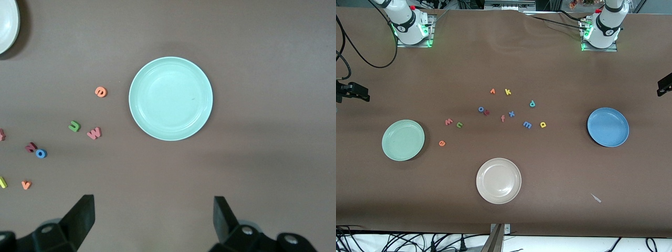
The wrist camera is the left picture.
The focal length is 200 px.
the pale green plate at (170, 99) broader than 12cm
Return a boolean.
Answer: True
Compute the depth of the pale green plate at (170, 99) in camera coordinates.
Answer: It's 0.500m away.
